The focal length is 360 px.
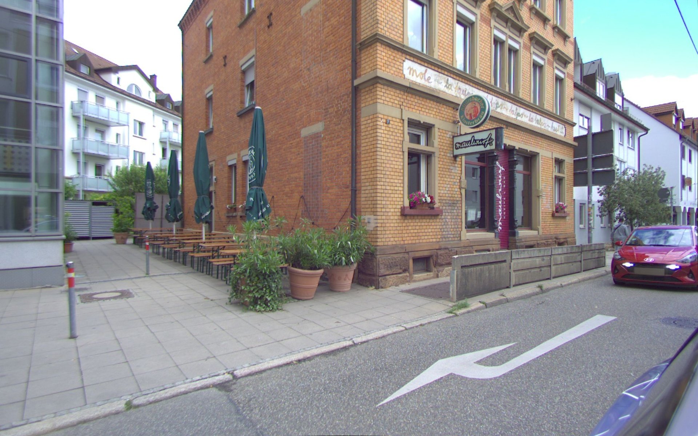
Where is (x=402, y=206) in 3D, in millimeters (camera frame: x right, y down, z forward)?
(1301, -164, 8121)

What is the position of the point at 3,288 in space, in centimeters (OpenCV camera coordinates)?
(-669, 141, 710)

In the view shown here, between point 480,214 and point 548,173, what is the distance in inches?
163

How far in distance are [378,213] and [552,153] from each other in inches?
361

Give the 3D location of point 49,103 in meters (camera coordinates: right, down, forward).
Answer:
(-6.17, -2.24, 7.57)

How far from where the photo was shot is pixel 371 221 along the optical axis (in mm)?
7838

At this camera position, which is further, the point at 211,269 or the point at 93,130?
the point at 93,130

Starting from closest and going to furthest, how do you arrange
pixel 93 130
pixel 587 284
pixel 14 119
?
pixel 587 284 < pixel 14 119 < pixel 93 130

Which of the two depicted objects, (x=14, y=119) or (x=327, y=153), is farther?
(x=14, y=119)

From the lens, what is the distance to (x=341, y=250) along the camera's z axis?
710 centimetres

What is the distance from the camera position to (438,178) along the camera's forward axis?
891 cm

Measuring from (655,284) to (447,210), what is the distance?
17.0ft

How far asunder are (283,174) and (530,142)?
8.29 meters

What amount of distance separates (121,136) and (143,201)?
23.1 metres

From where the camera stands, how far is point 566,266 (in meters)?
9.64

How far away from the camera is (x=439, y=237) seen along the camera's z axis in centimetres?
898

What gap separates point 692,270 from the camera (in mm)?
7928

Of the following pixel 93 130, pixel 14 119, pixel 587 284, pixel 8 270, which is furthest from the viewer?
pixel 93 130

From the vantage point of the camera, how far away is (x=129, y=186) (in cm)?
2384

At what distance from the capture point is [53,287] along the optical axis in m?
7.42

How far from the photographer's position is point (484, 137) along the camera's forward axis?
8.71 m

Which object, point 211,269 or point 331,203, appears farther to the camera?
point 211,269

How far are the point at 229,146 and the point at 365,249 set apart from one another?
8656 mm
